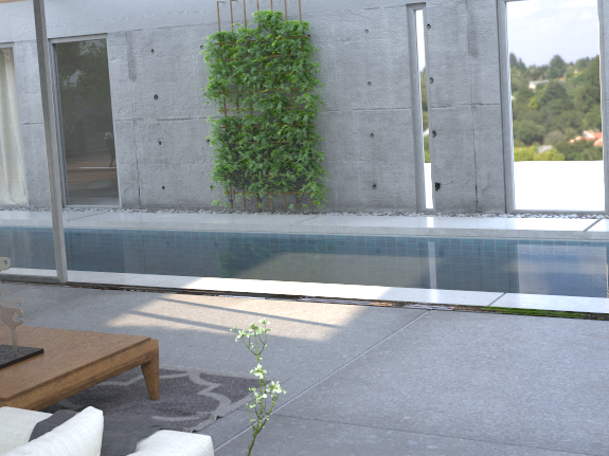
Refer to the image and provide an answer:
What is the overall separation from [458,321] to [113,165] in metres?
8.24

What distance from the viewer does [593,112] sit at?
10.0 m

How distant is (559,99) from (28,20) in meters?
5.60

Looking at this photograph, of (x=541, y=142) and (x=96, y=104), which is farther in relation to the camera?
(x=96, y=104)

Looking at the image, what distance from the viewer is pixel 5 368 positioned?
185 inches

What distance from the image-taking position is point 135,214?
42.0 feet

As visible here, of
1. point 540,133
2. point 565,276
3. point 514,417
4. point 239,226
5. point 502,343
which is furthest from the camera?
point 239,226

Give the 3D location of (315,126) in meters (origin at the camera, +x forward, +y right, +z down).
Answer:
(11.56, 0.13, -1.26)

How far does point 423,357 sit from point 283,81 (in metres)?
6.65

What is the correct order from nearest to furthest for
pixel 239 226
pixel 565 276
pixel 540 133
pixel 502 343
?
pixel 502 343, pixel 565 276, pixel 540 133, pixel 239 226

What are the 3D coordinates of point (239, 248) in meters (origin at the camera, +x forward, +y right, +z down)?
(10.06, -0.68, 0.21)

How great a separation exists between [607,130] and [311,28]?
12.5 ft

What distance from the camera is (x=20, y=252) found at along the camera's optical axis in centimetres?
870

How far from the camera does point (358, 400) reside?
491cm

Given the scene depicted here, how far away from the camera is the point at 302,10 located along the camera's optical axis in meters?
11.5

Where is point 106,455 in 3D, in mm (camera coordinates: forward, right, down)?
(3105, -631, 725)

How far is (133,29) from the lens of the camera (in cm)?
1283

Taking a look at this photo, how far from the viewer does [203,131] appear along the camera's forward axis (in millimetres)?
12528

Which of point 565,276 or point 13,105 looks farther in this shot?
point 13,105

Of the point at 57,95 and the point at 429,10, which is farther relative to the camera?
the point at 57,95

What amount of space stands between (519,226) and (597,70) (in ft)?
6.37

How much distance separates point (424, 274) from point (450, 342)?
2314 millimetres

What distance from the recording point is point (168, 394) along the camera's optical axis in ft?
17.1
